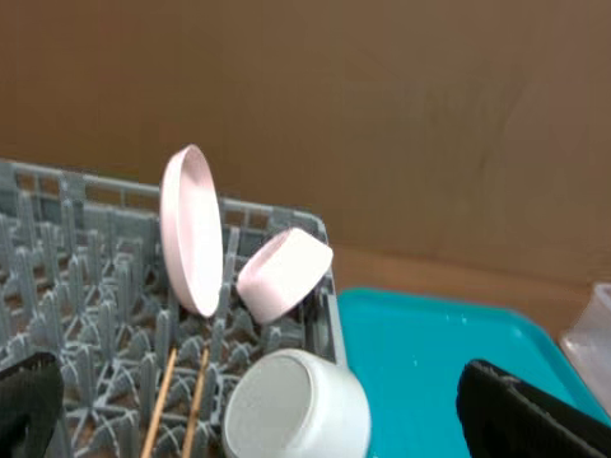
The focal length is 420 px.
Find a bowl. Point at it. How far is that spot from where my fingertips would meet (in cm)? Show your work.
Where the fingertips would meet: pixel (257, 375), depth ≈ 9.5 cm
Bowl: pixel (292, 407), depth ≈ 29.2 cm
Ahead = object depth - fingertip depth = 29.2 - 9.5 = 19.7 cm
Right of the fingertips ≈ 2.2 cm
Down from the fingertips ≈ 9.2 cm
Distance = sqrt(ahead^2 + right^2 + down^2) = sqrt(19.7^2 + 2.2^2 + 9.2^2) = 21.9 cm
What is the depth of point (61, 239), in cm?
55.1
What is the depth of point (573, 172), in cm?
61.4
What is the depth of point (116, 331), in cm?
45.1
